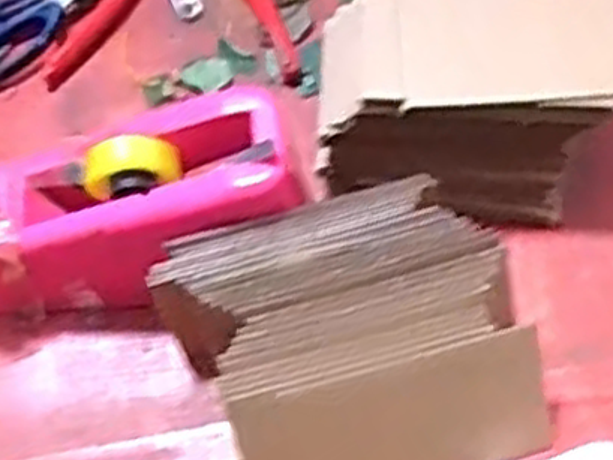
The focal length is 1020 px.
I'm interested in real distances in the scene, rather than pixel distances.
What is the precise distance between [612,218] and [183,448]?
0.936 feet

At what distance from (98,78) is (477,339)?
348 millimetres

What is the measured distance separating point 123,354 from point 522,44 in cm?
29.1

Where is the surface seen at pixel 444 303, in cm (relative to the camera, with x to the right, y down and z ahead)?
(7.1, 3.8, 52.2)

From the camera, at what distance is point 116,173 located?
22.16 inches

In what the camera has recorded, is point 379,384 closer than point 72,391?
Yes

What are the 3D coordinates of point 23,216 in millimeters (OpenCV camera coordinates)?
(-159, -7, 591)

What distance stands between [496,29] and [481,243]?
0.426ft

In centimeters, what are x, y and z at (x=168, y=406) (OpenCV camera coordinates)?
(-7.8, 10.1, 58.7)

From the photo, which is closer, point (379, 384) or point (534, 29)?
point (379, 384)

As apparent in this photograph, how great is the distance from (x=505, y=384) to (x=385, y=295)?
0.078m

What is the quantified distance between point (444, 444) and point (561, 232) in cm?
15.6

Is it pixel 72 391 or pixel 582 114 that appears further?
pixel 72 391

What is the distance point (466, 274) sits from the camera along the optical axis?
1.706 ft

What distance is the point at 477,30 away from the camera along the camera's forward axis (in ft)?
1.872

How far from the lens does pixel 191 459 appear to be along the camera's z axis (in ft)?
1.835

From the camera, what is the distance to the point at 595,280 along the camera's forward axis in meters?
0.591

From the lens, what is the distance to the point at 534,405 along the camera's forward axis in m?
0.530

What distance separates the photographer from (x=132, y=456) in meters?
0.567

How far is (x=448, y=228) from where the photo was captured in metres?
0.523

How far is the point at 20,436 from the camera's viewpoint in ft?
1.928
